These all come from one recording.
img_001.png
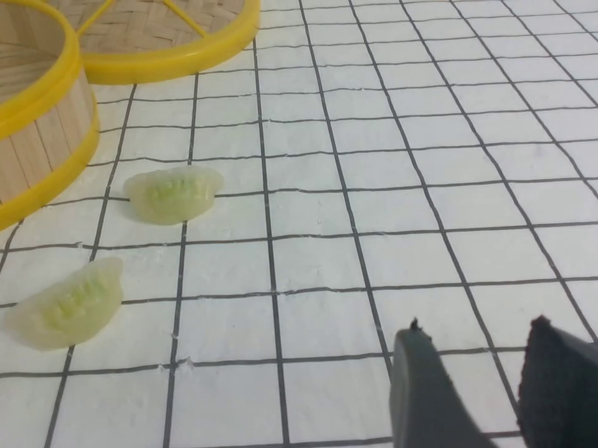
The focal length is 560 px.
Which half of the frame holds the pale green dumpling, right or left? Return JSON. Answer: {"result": "left"}
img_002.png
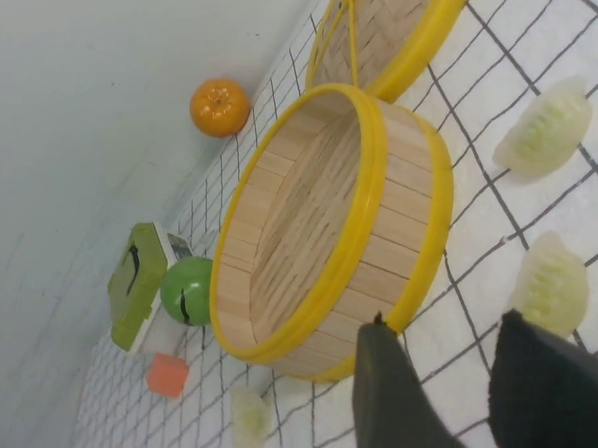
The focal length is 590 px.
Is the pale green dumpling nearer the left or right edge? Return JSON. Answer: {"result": "right"}
